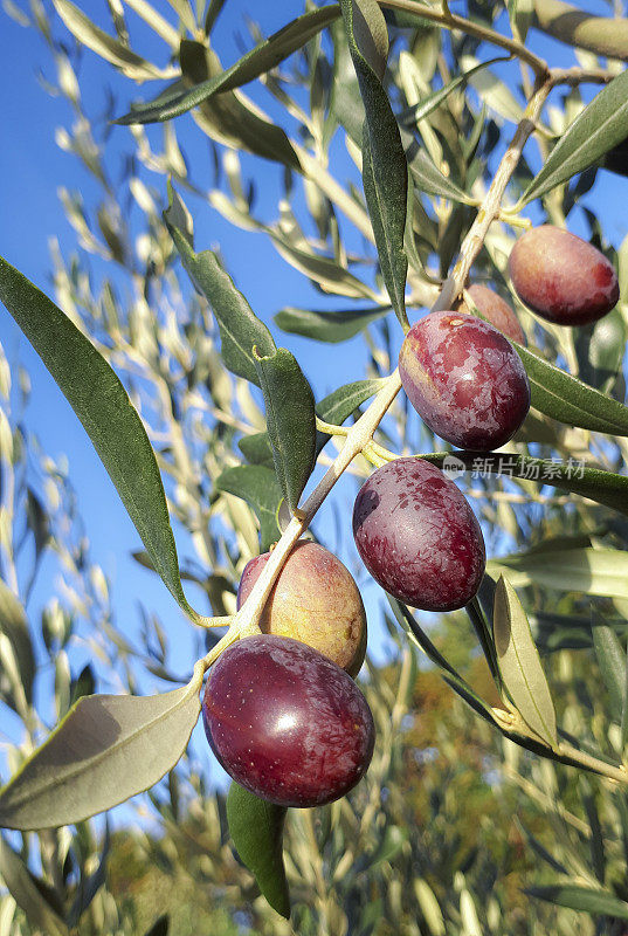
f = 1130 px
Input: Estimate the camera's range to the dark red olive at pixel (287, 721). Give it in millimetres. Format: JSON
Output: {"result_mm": 138}
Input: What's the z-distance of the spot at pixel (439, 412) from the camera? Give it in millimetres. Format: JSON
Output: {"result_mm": 158}
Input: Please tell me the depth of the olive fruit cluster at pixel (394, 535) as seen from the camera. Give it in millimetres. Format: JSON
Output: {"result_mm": 152}
